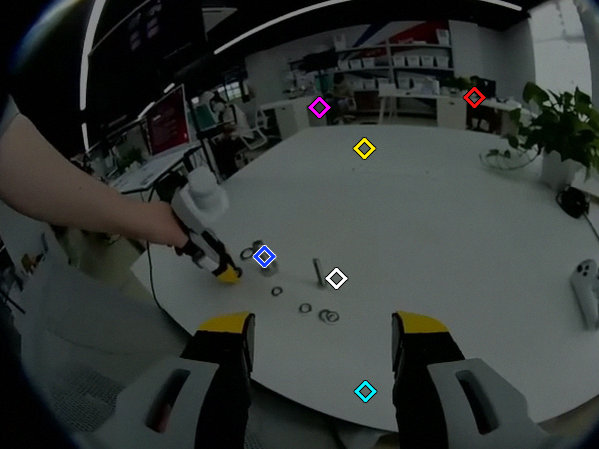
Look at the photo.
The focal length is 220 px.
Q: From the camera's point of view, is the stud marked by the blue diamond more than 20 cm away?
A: yes
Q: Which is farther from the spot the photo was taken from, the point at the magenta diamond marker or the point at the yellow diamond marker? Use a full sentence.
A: Between the point at the magenta diamond marker and the point at the yellow diamond marker, the greater distance from the camera belongs to the point at the magenta diamond marker.
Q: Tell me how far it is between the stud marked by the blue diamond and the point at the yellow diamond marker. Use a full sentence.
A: From the stud marked by the blue diamond to the point at the yellow diamond marker it is 60.6 cm.
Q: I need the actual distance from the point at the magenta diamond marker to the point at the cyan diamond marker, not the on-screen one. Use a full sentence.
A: The point at the cyan diamond marker lies at a distance from the point at the magenta diamond marker of about 418.7 cm.
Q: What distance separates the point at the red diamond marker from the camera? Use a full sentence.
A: In this image, the depth of the point at the red diamond marker is roughly 201.5 cm.
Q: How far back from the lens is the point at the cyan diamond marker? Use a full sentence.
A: The depth of the point at the cyan diamond marker is 18.5 cm.
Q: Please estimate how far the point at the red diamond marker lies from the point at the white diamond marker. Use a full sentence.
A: In the real scene, the point at the red diamond marker and the point at the white diamond marker are separated by 364.6 cm, point to point.
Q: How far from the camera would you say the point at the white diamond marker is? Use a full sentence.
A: The camera's distance to the point at the white diamond marker comes out to 33.1 cm.
